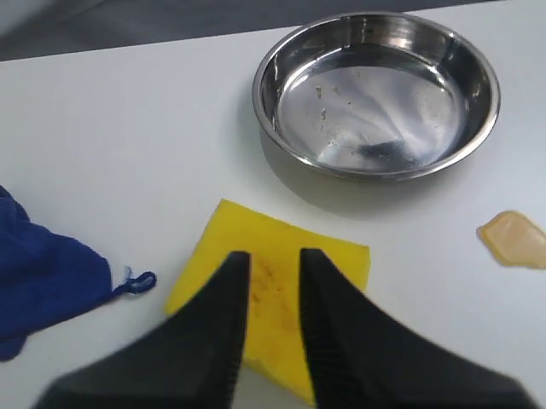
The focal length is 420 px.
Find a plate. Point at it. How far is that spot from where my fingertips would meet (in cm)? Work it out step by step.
Where the fingertips would meet: at (277, 296), depth ≈ 12.0 cm
Plate: at (375, 95), depth ≈ 47.0 cm
Ahead = object depth - fingertip depth = 47.0 - 12.0 = 35.0 cm
Right of the fingertips ≈ 11.5 cm
Down from the fingertips ≈ -13.3 cm
Distance = √(ahead² + right² + down²) = √(35.0² + 11.5² + (-13.3)²) = 39.2 cm
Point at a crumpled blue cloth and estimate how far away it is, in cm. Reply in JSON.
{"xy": [43, 282], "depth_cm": 37.3}
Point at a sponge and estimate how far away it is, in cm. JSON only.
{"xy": [275, 277], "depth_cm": 29.3}
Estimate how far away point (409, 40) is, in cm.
49.0
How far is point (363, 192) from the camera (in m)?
0.40
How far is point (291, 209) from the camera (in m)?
0.40
